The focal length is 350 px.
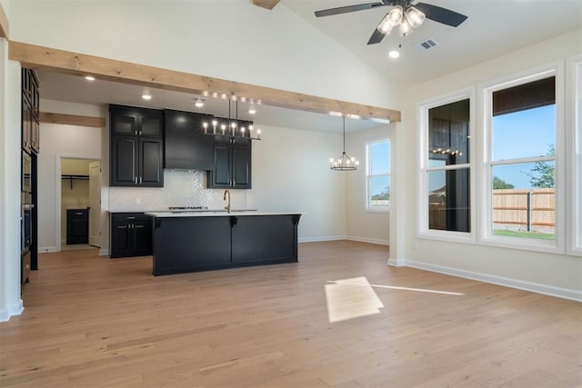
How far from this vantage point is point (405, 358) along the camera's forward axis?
2.48m

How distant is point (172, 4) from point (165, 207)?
459 cm

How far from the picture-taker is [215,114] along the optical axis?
796 cm

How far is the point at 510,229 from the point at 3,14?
6024 mm

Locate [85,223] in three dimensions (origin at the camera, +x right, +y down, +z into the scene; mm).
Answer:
(-5163, 752, 8836)

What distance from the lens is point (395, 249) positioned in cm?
606

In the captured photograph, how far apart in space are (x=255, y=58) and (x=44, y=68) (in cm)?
237

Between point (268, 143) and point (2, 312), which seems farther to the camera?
point (268, 143)

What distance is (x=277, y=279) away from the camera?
4941mm

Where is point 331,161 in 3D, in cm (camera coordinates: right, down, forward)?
(95, -76, 823)

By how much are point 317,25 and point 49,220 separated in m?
6.83

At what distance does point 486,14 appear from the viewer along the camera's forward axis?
13.4 ft

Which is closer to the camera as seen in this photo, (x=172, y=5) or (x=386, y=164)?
(x=172, y=5)

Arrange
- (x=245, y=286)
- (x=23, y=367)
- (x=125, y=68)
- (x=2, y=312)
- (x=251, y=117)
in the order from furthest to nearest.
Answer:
(x=251, y=117)
(x=245, y=286)
(x=125, y=68)
(x=2, y=312)
(x=23, y=367)

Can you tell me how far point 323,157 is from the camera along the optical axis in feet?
32.4

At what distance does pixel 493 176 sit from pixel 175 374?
4575mm

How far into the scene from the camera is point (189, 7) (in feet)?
14.0

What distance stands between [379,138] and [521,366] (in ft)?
23.5

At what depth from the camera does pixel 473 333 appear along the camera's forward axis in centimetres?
295

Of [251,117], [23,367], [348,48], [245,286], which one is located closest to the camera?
[23,367]

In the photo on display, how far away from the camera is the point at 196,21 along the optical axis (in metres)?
4.31

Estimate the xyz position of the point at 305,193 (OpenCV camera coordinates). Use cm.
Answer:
(38, -2, 960)

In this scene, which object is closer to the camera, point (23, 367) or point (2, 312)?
point (23, 367)
